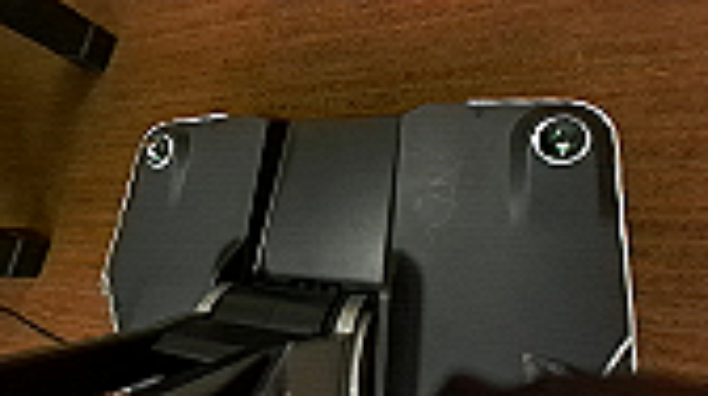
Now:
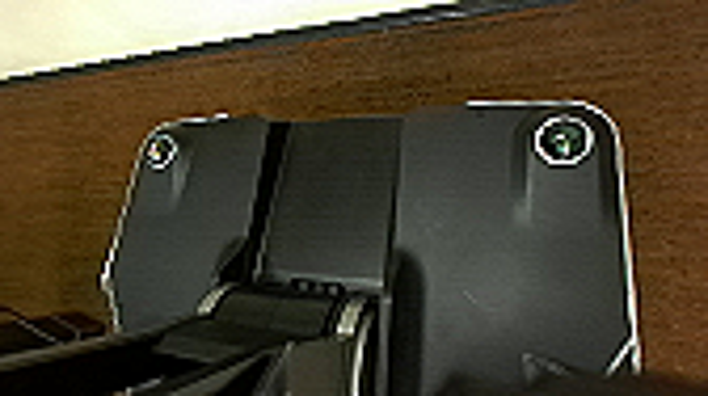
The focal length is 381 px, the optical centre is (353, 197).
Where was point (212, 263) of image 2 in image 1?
[212, 260]
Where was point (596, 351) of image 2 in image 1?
[593, 351]
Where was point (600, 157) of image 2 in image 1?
[598, 157]
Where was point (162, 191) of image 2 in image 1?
[161, 191]
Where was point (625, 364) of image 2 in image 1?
[623, 364]
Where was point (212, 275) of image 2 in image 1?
[212, 273]
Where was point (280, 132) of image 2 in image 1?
[279, 130]
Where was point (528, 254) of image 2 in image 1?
[526, 254]
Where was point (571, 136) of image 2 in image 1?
[569, 135]
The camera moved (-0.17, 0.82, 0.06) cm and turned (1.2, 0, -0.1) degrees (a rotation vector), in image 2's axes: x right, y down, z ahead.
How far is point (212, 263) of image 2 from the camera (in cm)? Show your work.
Match in image 1: (212, 260)
Lens distortion: small
Without the rotation = (212, 260) rotated by (-1.2, 0, 0.1) degrees = (211, 268)
Disparity in y = 268 - 263 = 5 px, too small to triangulate
Depth ≈ 49.2 cm
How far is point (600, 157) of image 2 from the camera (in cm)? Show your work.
Match in image 1: (598, 157)
Lens distortion: small
Without the rotation = (598, 157) rotated by (-1.2, 0, 0.1) degrees = (598, 165)
Disparity in y = 165 - 157 = 8 px, too small to triangulate
Depth ≈ 39.3 cm
